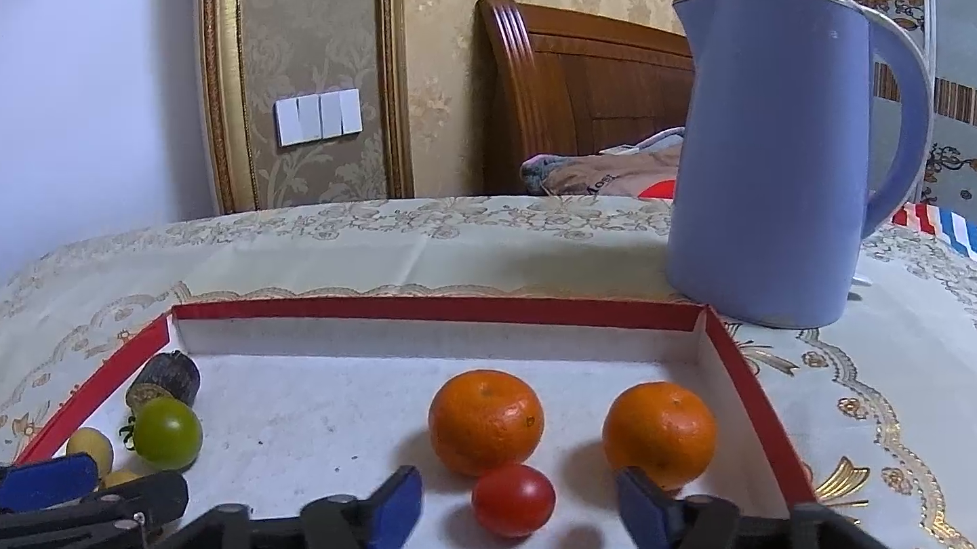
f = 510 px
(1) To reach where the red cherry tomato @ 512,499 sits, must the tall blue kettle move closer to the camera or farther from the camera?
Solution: closer
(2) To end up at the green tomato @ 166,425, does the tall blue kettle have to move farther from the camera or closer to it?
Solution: closer
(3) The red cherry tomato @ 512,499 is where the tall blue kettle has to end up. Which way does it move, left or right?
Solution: left
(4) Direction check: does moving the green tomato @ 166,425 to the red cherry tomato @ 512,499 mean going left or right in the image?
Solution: right
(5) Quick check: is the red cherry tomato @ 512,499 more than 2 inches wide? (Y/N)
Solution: N.
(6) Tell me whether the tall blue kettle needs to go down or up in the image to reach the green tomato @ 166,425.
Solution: down
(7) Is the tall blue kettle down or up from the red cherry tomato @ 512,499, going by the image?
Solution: up
